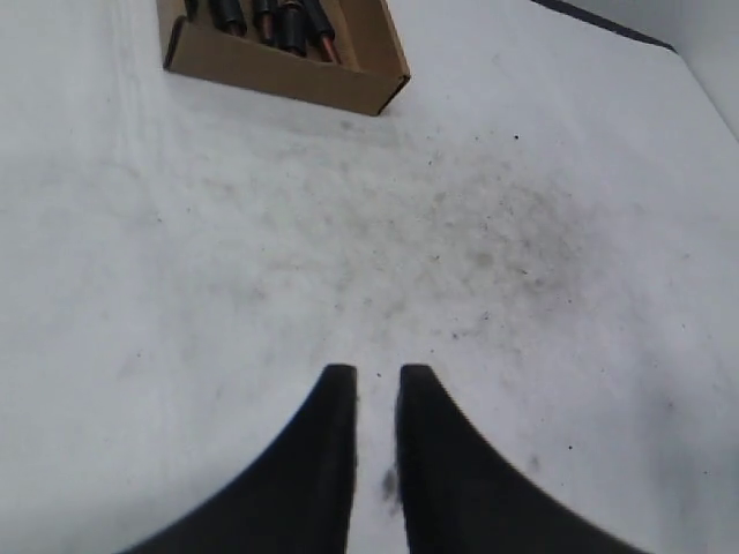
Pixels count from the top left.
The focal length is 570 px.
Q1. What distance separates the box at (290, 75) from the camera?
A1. 35 cm

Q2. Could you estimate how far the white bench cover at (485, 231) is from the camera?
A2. 40 cm

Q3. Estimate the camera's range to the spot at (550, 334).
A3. 38 cm

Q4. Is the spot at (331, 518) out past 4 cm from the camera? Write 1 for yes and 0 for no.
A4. 1

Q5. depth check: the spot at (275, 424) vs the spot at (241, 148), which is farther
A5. the spot at (241, 148)

